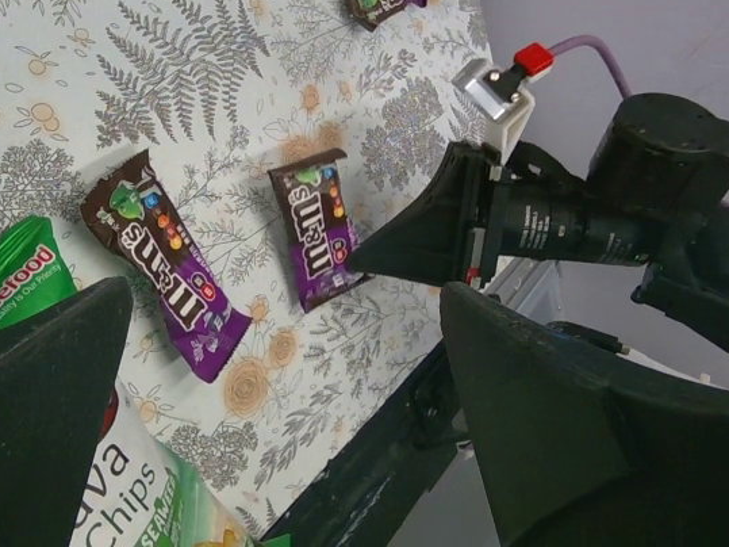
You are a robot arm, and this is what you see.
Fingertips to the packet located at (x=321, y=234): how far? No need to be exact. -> 0.24 m.
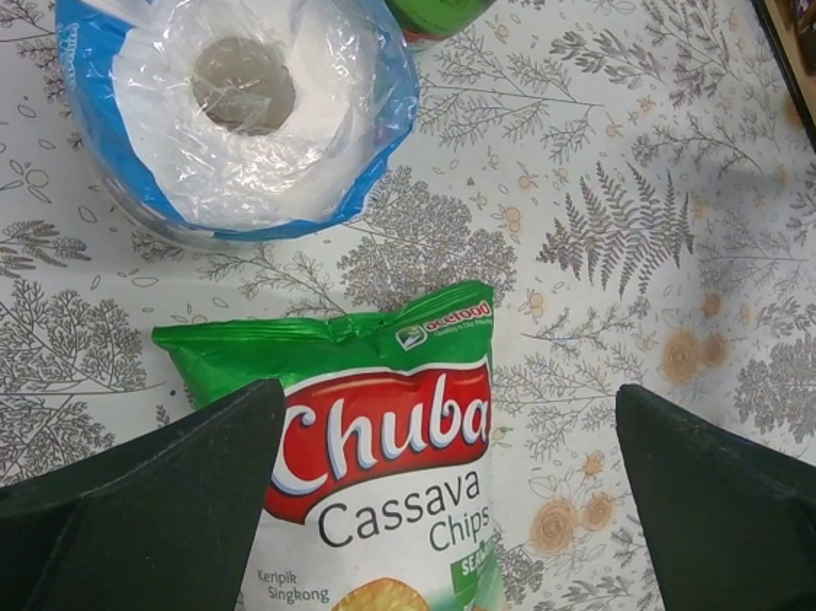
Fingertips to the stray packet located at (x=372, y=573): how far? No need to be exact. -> 0.14 m.
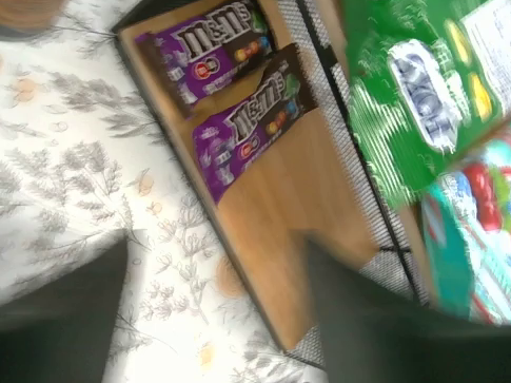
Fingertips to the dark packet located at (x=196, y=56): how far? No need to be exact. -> 0.18 m.
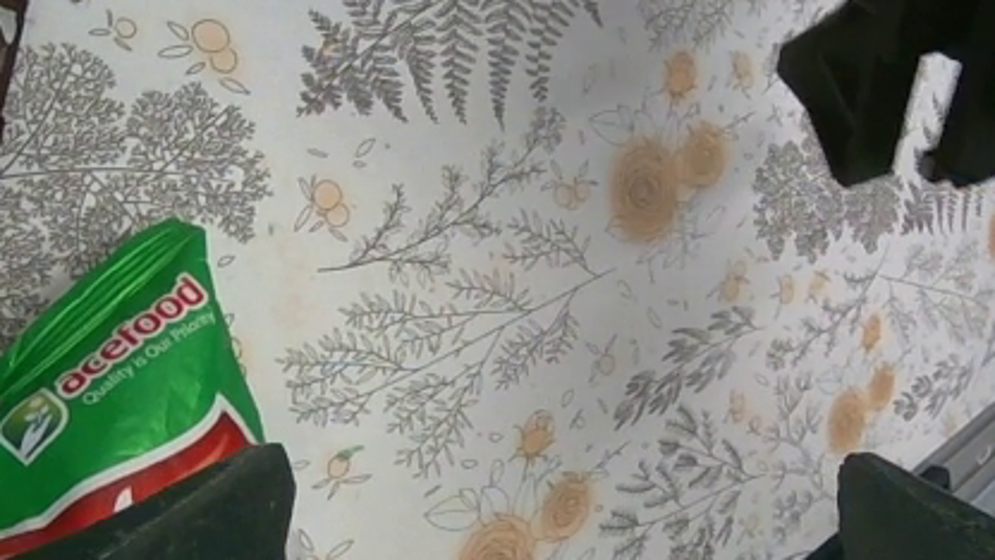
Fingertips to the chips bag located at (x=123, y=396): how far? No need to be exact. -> 0.13 m.
